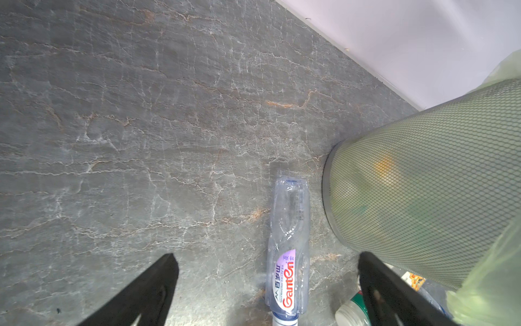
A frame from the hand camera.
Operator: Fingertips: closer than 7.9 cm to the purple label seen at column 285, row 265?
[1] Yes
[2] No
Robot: 2
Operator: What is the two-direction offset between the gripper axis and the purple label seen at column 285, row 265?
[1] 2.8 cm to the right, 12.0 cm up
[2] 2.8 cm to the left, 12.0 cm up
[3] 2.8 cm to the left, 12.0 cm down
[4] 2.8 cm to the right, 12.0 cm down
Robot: 4
